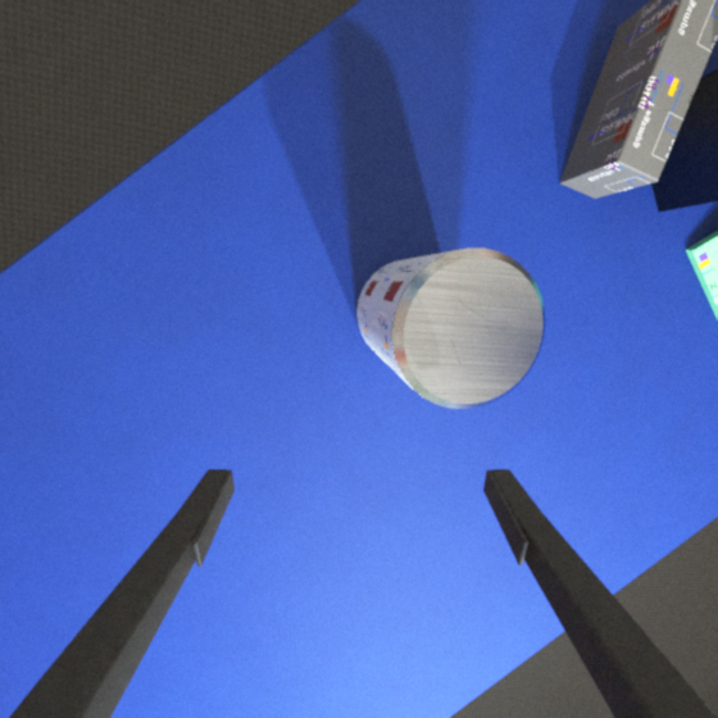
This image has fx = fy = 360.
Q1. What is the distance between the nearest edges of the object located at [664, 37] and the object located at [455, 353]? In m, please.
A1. 0.11

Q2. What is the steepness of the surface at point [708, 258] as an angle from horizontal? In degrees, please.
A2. 17

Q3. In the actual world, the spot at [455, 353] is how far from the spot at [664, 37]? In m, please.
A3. 0.23

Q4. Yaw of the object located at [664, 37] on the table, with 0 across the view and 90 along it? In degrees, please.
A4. 73

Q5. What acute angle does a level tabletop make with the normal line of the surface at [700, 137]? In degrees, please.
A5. 0

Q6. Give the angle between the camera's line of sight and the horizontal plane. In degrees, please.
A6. 75

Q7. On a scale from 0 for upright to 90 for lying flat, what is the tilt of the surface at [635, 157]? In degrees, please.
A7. 90

